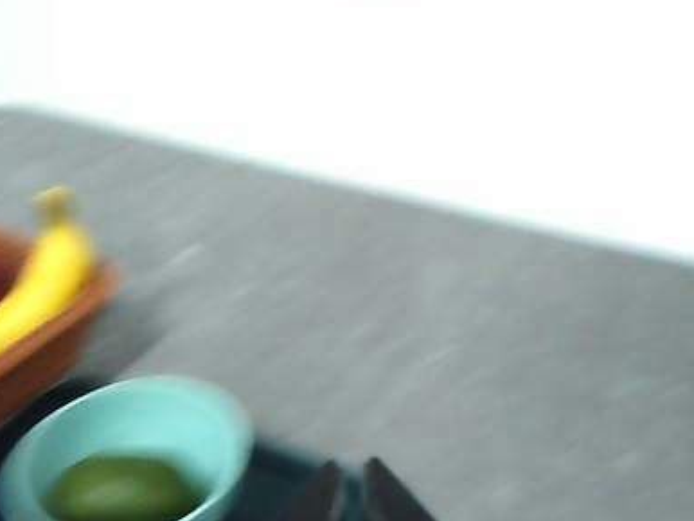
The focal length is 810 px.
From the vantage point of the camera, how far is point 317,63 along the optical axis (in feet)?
2.655

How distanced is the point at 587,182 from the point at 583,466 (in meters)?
0.313

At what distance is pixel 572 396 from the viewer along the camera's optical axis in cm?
57.0

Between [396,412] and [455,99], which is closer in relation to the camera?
[396,412]

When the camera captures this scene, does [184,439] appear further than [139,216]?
No

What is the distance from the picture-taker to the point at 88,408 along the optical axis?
1.548 feet

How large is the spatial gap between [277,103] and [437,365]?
377mm

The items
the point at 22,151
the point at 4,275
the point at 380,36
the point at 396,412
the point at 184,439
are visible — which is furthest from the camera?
the point at 22,151

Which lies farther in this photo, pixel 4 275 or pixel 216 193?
pixel 216 193

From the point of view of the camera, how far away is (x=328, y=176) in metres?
0.863

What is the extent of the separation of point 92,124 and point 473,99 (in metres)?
0.476

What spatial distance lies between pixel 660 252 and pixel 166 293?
17.41 inches

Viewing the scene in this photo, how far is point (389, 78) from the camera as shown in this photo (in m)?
0.782

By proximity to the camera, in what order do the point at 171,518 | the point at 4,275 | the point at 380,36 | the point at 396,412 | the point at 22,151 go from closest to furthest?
the point at 171,518, the point at 396,412, the point at 4,275, the point at 380,36, the point at 22,151

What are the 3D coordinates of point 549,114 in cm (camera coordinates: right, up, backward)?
(18.0, 13.1, -72.9)

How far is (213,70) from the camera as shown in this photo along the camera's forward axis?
86.9 cm

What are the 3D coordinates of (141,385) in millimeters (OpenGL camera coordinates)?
(-123, -75, -482)

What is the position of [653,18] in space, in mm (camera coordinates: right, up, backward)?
(244, 193, -657)

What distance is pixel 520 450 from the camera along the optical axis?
0.523 meters

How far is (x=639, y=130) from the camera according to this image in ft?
2.299

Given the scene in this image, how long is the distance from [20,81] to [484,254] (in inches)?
24.18

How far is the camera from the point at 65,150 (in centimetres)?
91.5

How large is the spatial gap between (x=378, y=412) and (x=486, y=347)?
0.372ft
